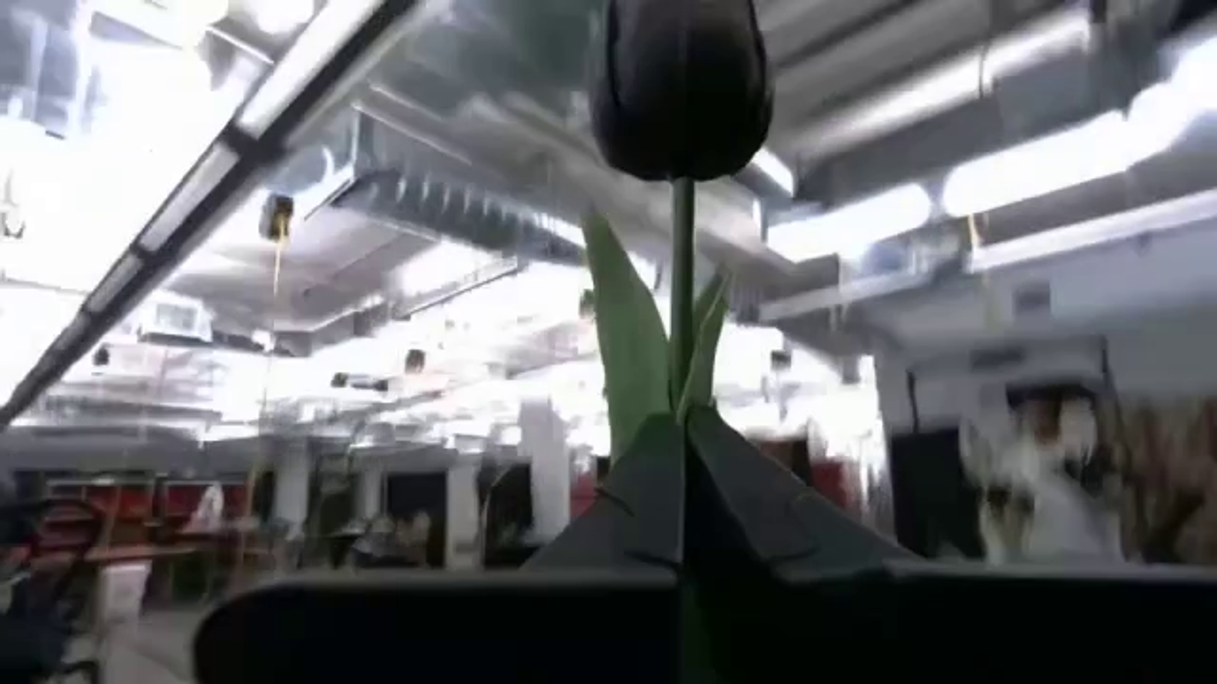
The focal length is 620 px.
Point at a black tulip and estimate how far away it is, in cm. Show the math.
Location: (679, 86)
Edge pixels: (592, 91), (772, 91)
Span in the image = 772 - 592 = 180 px
Real span ≈ 3.1 cm
Depth = focal length * real span / span in the image = 620 * 3.1 / 180 = 10.7 cm
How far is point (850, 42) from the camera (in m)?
2.434
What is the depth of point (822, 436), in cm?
432.9
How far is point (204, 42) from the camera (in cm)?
198.7
